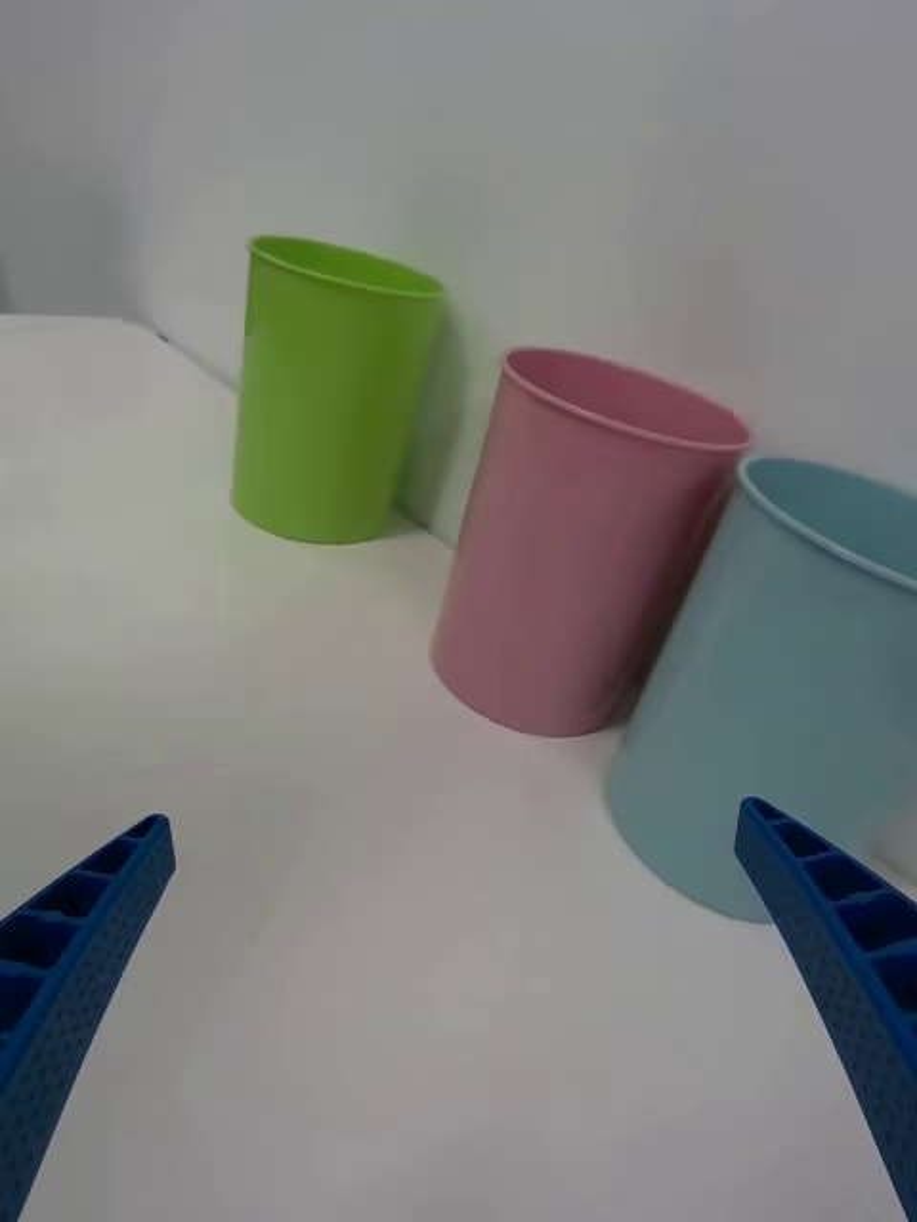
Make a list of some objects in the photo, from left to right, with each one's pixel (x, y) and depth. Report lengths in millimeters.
1. green bin: [339, 340], 564 mm
2. pink bin: [600, 485], 419 mm
3. light blue bin: [786, 674], 359 mm

